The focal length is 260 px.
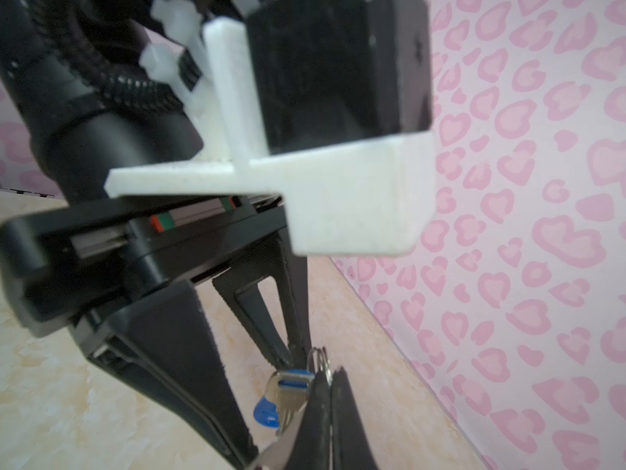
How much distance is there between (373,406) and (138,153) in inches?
19.26

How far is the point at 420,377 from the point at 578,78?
1.983 ft

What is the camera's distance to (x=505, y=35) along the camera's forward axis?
0.524 meters

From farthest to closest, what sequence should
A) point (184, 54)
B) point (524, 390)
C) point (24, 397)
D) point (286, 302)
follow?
point (524, 390), point (24, 397), point (286, 302), point (184, 54)

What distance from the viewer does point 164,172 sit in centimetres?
7.0

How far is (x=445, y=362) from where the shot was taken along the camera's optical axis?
1.786 ft

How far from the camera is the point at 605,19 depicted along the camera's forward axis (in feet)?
1.334

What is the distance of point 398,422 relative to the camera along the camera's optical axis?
0.438 m

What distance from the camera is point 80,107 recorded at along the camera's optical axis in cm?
9.3

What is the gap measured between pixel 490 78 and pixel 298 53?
68.4cm

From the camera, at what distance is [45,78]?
9.4 centimetres

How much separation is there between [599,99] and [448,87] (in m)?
0.281

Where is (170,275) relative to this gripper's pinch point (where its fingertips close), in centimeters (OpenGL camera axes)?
(-4.7, 4.0, 1.3)

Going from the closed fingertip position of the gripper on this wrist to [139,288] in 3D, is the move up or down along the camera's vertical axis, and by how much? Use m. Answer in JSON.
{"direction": "up", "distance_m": 0.037}

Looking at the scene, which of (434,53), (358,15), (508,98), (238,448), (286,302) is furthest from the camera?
(434,53)

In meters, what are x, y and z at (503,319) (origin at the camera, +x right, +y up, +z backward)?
(0.359, -0.149, -0.473)

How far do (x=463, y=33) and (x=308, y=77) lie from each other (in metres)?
0.772

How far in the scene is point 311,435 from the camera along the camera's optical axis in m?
0.066

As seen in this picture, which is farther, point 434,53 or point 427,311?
point 434,53

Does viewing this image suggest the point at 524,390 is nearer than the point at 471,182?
Yes

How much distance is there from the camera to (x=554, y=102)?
1.474 ft

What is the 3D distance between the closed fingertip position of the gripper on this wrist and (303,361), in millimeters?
31

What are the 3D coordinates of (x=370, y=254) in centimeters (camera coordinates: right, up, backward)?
(1.1, -0.4, -5.0)

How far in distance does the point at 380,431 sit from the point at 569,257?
411mm

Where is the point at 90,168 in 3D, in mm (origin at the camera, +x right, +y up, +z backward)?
(-75, 21, -94)

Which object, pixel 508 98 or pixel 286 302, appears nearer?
pixel 286 302

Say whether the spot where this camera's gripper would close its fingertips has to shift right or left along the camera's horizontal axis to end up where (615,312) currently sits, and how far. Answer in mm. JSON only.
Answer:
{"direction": "right", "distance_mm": 448}
